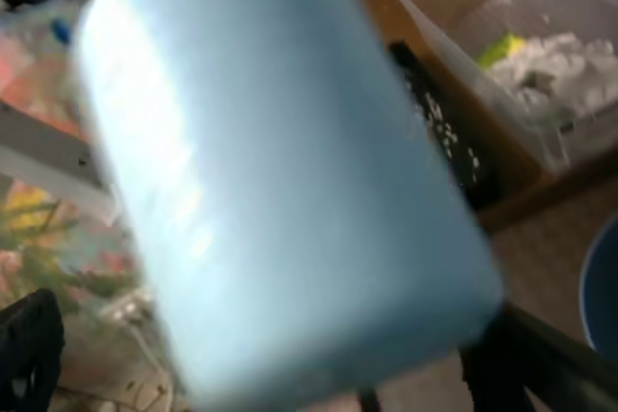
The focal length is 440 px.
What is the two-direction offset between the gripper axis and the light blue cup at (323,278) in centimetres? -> 1.1 centimeters to the right and 3.0 centimeters up
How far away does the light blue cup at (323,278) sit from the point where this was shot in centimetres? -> 6.3 centimeters
